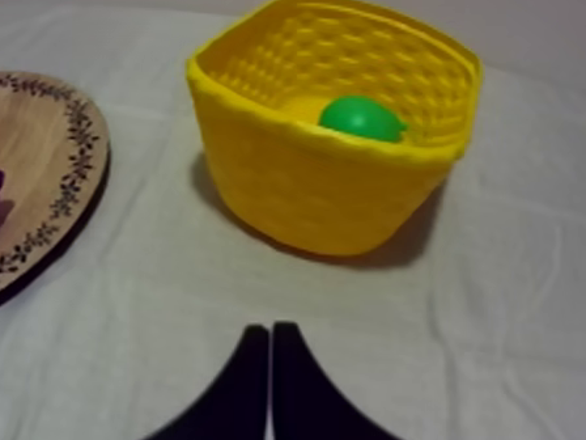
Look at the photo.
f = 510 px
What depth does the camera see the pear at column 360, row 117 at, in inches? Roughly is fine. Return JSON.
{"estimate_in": 15}

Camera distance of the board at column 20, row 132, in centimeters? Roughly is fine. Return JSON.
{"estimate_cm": 39}

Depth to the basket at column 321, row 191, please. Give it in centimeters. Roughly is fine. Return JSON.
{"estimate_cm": 30}

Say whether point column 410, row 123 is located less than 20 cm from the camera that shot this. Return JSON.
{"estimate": false}

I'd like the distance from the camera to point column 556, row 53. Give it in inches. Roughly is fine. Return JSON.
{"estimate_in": 24}

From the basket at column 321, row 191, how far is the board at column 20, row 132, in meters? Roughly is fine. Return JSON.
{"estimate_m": 0.28}

